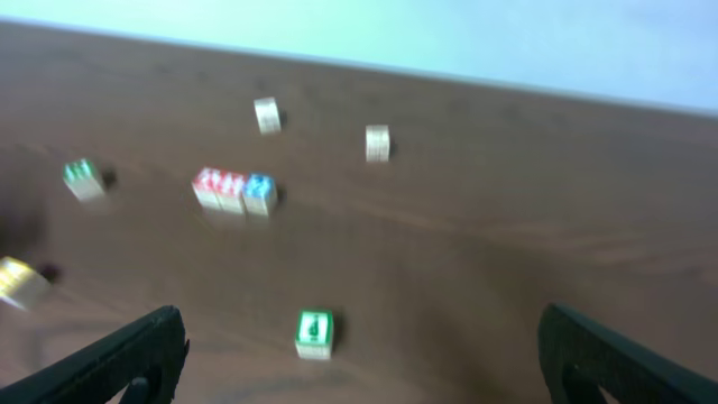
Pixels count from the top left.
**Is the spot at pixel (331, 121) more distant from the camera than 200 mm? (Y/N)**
Y

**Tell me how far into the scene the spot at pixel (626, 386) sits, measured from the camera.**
I'd say 63 mm.

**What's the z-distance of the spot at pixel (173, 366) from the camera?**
It's roughly 92 mm from the lens.

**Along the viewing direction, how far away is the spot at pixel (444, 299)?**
Depth: 367 mm.

